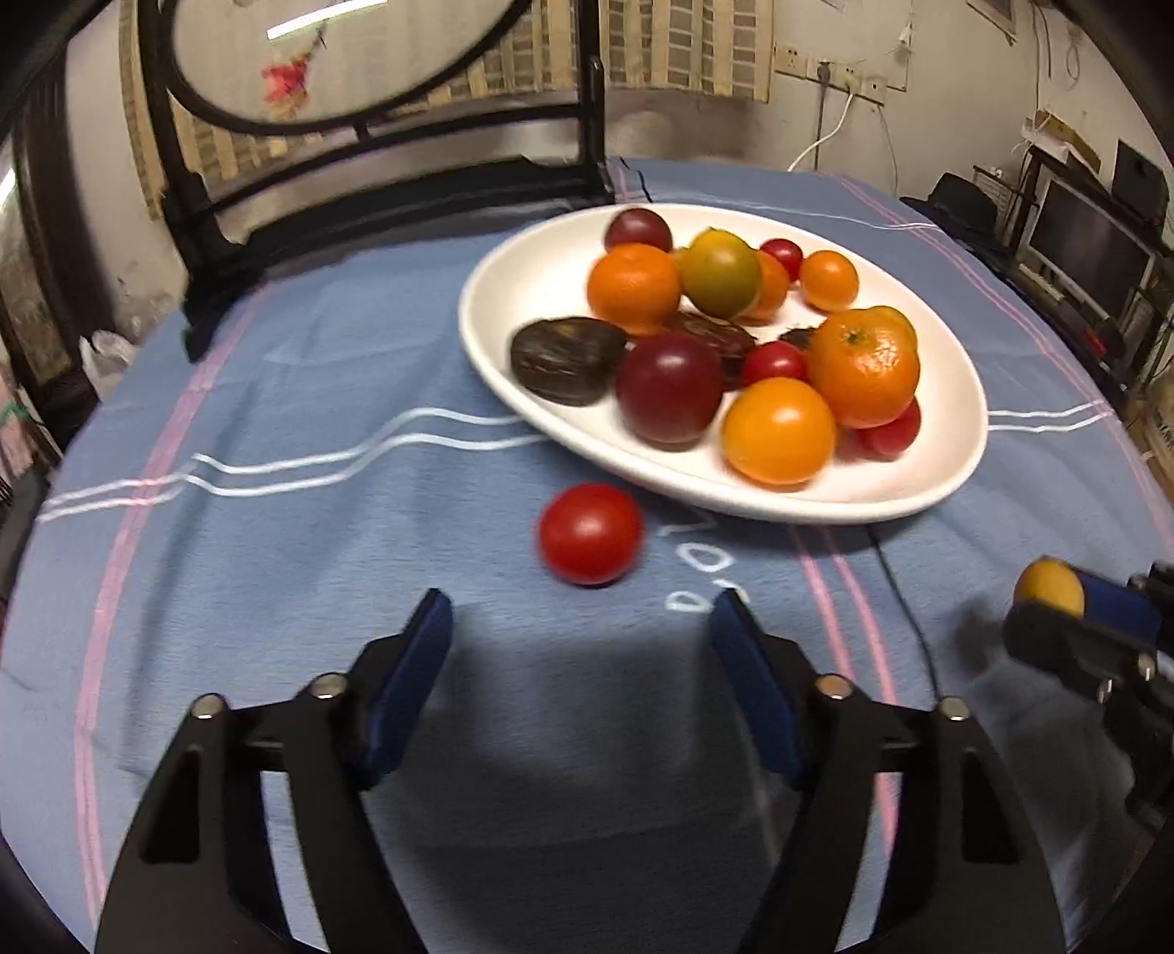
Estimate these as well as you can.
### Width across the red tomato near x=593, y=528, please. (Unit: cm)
3.0 centimeters.

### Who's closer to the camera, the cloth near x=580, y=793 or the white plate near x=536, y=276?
The cloth.

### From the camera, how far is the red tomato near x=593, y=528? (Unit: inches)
4.9 inches.

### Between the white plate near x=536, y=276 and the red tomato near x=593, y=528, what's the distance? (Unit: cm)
16.4 centimeters.

